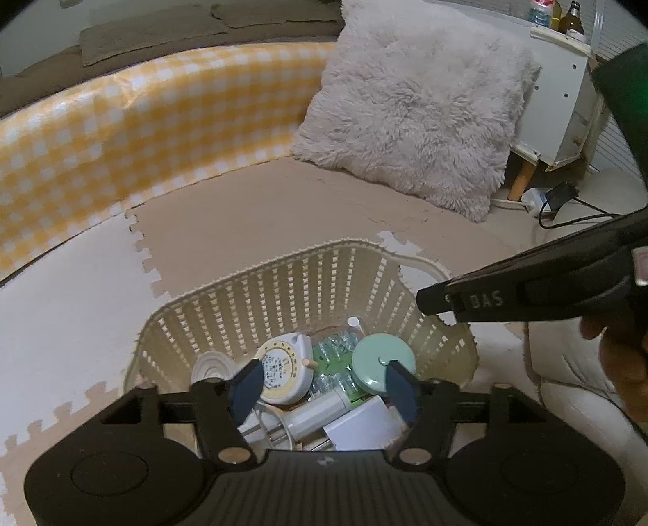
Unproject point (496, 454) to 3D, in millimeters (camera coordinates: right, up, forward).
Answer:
(39, -42, 50)

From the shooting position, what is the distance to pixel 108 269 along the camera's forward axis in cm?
31.9

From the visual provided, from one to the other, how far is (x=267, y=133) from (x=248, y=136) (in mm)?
38

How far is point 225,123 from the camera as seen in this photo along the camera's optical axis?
43.9cm

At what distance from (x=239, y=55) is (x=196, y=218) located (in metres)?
0.260

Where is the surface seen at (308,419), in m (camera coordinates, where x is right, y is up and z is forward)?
(-0.010, -0.101, 0.179)

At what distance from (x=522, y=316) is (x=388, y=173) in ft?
1.340

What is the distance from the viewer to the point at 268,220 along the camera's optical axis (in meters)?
0.403

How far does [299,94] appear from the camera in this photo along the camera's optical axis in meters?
0.483

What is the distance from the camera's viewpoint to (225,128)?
1.464ft

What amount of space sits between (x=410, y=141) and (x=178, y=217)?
0.355m

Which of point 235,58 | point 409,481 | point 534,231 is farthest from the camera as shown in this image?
point 534,231

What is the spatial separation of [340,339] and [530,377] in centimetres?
20.7

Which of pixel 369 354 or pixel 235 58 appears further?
pixel 235 58

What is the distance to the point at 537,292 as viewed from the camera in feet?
0.274

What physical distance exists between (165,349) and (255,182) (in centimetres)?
35.5

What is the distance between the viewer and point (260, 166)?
1.718ft

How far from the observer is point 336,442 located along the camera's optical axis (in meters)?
0.175

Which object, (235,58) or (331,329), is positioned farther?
(235,58)

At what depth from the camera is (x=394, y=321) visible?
0.783 feet

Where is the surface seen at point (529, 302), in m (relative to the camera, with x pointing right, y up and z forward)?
(0.071, -0.012, 0.088)

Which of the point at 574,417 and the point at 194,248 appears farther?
the point at 194,248

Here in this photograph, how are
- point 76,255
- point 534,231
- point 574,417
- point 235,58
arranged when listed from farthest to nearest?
point 534,231
point 235,58
point 76,255
point 574,417
